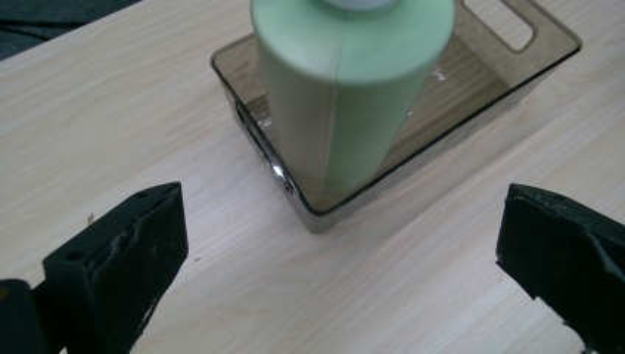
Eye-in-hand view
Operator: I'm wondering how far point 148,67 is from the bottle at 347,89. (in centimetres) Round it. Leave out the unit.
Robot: 30
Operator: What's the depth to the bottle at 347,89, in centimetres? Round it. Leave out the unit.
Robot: 12
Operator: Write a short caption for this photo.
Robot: A pale green container stands in a see-through tray on a light wooden surface, between two black gripper fingers.
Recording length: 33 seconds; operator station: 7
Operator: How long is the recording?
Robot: The recording is 33 seconds long.
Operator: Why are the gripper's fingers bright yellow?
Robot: The gripper's fingers aren't yellow; they are black.
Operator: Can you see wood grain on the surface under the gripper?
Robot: Yes, light wood grain.
